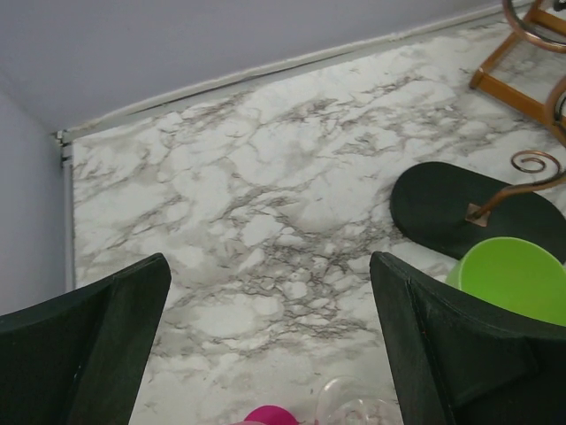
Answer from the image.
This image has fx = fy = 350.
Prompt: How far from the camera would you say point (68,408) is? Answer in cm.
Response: Roughly 8.0 centimetres.

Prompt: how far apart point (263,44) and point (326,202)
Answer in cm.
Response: I'd say 28.7 centimetres.

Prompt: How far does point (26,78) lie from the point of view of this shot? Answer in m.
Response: Roughly 0.506 metres from the viewpoint.

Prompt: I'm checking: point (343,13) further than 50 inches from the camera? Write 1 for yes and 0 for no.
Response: 0

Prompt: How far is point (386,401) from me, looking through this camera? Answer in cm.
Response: Looks like 38.4 centimetres.

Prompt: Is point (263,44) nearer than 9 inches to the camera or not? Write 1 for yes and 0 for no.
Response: 0

